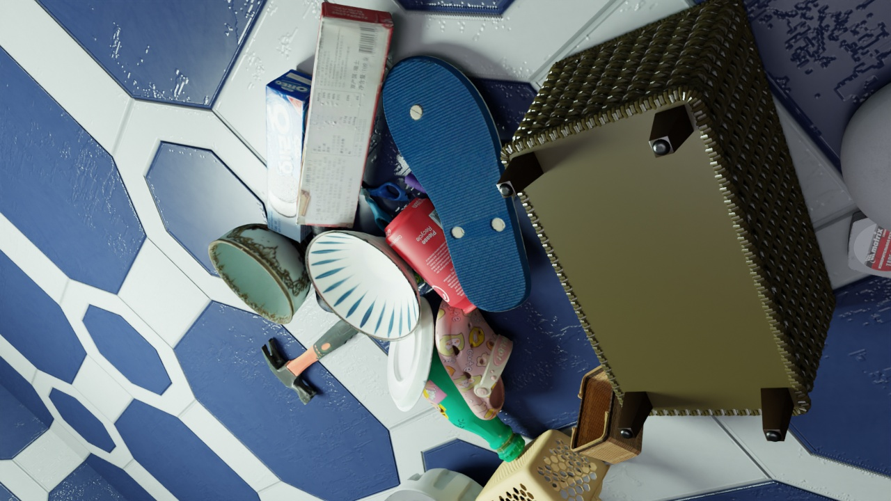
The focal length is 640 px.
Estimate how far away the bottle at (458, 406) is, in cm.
93.0
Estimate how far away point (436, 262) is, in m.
0.74
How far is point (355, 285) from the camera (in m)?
0.81
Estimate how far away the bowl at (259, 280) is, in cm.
93.1
